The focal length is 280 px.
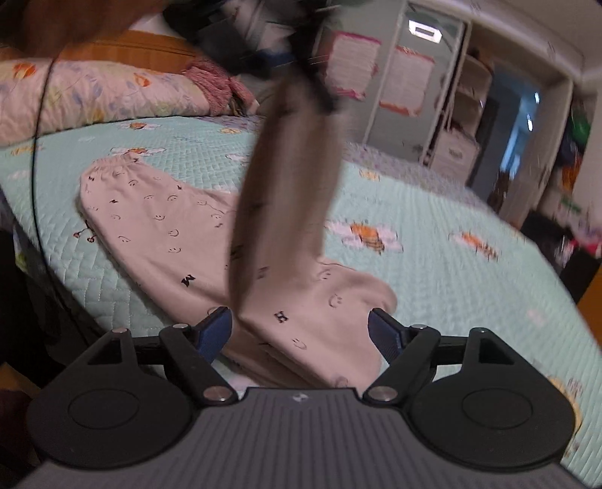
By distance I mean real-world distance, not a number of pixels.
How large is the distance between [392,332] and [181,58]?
2139mm

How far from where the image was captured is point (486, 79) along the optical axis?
194.5cm

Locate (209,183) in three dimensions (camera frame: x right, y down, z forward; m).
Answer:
(-0.165, -0.110, 0.460)

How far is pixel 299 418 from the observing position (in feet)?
0.161

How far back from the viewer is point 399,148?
2292 mm

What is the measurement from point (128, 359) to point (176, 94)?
4.535 feet

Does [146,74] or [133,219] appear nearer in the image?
[133,219]

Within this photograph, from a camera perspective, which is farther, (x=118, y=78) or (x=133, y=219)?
(x=118, y=78)

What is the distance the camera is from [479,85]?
2003 mm

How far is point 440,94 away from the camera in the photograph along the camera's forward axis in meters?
1.967

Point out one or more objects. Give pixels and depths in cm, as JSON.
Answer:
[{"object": "mint bee-patterned quilt", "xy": [432, 271], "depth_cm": 37.3}, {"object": "trousers", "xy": [327, 312], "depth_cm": 21.8}, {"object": "floral pillow", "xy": [94, 94], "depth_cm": 66.3}, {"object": "doorway", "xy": [516, 124], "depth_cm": 220.0}]

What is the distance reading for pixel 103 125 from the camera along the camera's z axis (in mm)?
742

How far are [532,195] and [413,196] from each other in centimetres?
215.1

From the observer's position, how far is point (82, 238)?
23.5 centimetres

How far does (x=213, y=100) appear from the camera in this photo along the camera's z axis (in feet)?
4.382

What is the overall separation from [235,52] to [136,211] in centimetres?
24.0

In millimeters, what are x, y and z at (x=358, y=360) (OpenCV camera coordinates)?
(37, 75, 173)

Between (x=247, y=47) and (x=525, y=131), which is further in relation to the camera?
(x=525, y=131)
